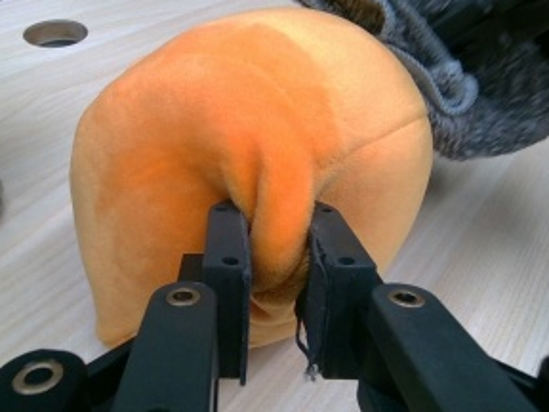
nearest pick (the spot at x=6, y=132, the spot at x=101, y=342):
spot at x=101, y=342
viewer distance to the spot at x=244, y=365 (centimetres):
8
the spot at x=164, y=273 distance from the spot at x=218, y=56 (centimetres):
6
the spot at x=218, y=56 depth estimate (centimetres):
10
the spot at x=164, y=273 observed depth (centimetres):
12
